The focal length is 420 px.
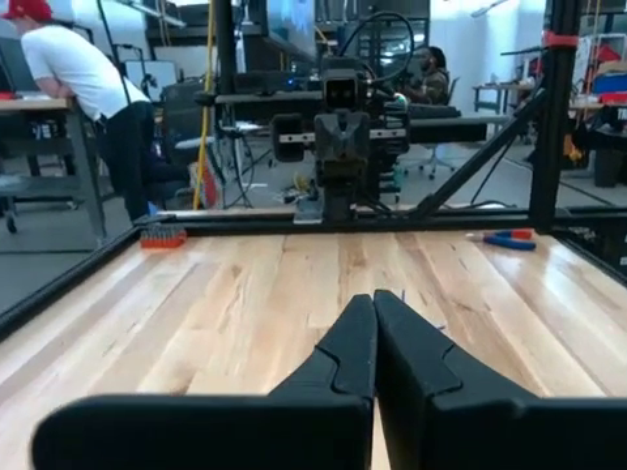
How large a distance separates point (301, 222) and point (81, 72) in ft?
6.903

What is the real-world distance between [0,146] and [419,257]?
3.390 meters

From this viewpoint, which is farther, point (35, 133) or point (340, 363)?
point (35, 133)

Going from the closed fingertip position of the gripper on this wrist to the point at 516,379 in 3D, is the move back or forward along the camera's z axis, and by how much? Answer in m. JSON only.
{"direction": "forward", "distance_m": 0.257}

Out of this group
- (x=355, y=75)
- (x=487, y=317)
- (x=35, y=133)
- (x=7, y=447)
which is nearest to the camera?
(x=7, y=447)

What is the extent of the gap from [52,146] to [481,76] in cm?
417.3

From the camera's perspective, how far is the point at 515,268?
22.96 inches

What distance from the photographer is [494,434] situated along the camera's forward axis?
0.042 metres

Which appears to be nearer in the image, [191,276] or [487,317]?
[487,317]

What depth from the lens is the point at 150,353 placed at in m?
0.429

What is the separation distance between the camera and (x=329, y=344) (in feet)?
0.238

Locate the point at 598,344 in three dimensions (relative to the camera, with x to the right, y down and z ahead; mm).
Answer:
(288, 110, 407)

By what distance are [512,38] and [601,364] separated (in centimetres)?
503.2

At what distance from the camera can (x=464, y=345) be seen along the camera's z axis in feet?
1.367

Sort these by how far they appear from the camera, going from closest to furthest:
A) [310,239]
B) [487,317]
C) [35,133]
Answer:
[487,317], [310,239], [35,133]

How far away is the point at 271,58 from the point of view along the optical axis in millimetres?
1054

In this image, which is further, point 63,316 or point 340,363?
point 63,316

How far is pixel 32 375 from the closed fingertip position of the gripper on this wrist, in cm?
42.2

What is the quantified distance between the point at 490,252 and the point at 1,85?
3420 millimetres

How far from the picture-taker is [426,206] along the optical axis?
29.27 inches

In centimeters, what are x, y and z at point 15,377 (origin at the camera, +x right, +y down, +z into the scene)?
(-27.7, 13.3, 40.4)

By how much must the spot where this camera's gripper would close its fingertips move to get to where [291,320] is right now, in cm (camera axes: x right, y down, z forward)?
(-4.0, 7.6, 37.0)

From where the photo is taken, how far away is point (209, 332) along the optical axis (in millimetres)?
462

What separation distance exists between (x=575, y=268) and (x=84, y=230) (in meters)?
2.848

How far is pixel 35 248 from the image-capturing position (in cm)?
250.8

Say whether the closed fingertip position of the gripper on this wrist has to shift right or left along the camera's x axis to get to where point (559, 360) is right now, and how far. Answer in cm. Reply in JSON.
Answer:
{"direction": "right", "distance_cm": 21.8}

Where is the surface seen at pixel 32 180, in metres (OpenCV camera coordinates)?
(-1.946, -0.375, 3.021)
